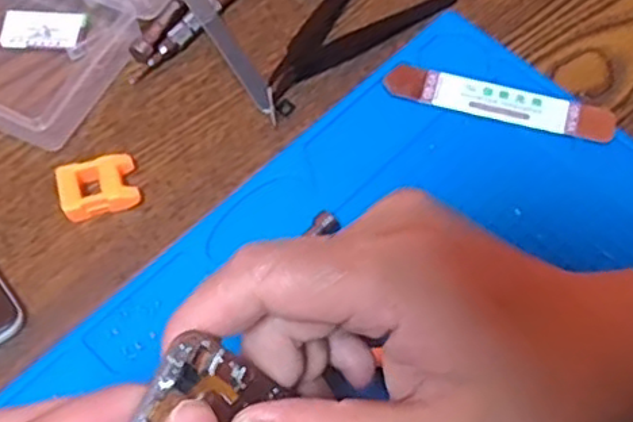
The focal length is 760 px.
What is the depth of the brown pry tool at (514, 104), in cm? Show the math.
Opposite edges: (384, 78), (616, 128)
True span across the view ≈ 12.1 cm
Span in the image = √((616 - 384)² + (128 - 78)²) = 237 px
Distance = focal length × true span / span in the image = 760 × 12.1 / 237 = 38.8 cm
